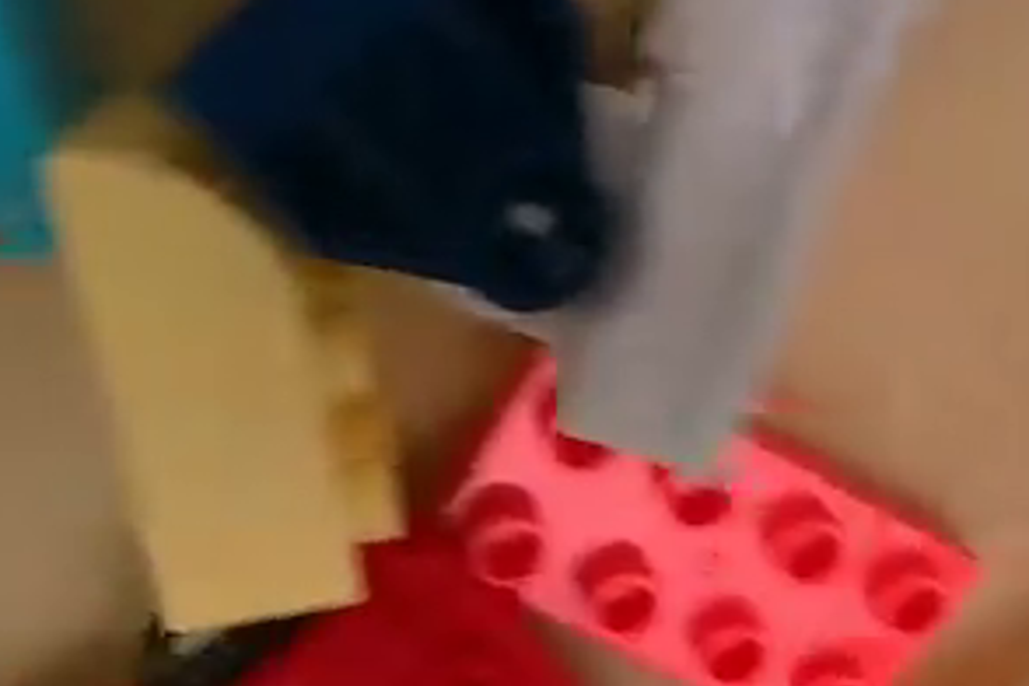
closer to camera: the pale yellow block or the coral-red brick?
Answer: The pale yellow block.
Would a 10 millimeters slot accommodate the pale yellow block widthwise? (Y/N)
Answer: N.
